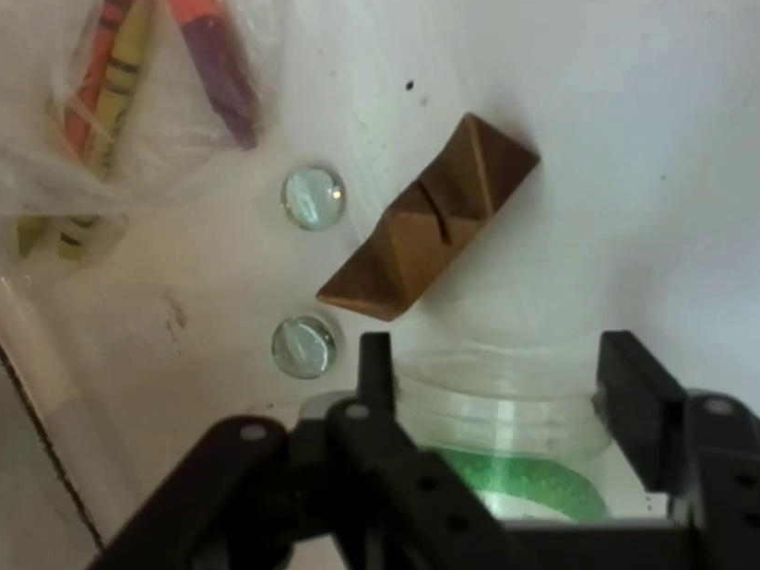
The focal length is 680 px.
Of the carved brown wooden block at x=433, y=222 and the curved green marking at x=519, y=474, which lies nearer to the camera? The carved brown wooden block, it seems.
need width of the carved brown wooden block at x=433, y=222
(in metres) Close to 0.021 metres.
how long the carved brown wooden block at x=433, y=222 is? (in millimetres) Looks like 59 millimetres.
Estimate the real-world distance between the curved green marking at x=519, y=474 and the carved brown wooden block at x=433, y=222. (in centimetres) They're about 7.9 centimetres apart.
